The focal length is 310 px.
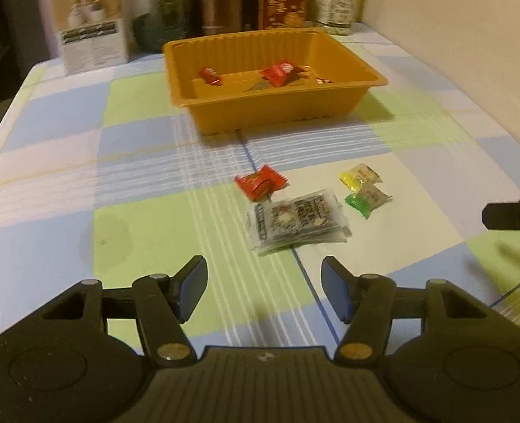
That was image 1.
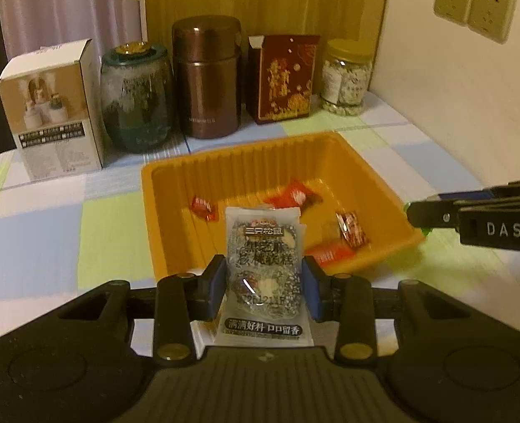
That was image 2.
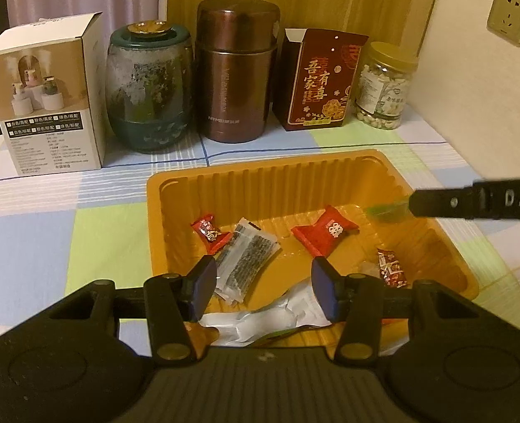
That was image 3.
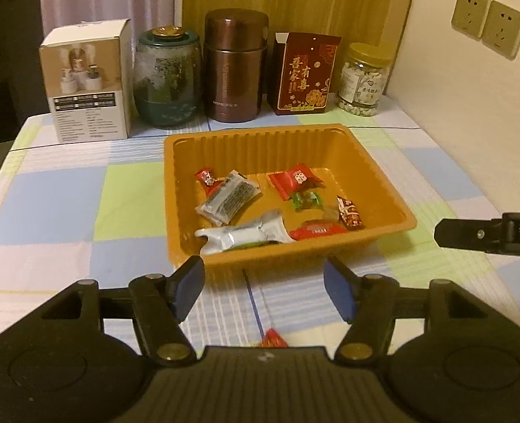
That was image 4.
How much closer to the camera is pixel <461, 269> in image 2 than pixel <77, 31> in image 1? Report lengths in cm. 8cm
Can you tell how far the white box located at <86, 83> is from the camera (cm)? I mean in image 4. 39cm
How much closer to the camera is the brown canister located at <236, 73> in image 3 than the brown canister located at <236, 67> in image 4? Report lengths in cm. 11cm
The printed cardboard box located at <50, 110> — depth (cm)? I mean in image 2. 34cm
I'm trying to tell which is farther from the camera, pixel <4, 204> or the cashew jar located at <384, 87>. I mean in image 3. the cashew jar located at <384, 87>
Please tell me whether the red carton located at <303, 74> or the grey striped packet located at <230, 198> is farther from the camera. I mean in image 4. the red carton
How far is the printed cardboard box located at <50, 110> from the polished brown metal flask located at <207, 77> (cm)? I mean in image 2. 24cm
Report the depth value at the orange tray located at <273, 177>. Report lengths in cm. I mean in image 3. 32cm
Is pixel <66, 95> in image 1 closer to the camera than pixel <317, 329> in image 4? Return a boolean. false
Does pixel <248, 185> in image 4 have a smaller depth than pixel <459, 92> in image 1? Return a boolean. true
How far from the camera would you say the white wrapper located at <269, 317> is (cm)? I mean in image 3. 25cm
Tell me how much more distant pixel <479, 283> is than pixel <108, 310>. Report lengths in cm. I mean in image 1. 15cm
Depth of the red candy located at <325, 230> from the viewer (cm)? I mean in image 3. 32cm
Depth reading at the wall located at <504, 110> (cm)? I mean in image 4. 40cm
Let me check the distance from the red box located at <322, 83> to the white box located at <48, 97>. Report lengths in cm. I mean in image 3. 37cm
